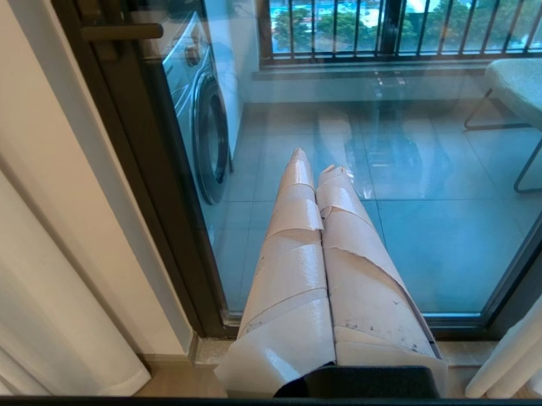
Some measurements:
**Which is the closer of the two, the pale threshold strip seen at (206, 349) or the dark door handle seen at (122, 32)?**
dark door handle

**Tell me how far into the scene the surface at (168, 265) sits, measured from the camera. Measure in millimetres. Digits only.**
981

**I need to know which is nearer the camera, the surface at (403, 172) or the surface at (147, 385).**
surface at (403, 172)

**The surface at (326, 34) or the surface at (99, 234), farther from camera?**
surface at (99, 234)

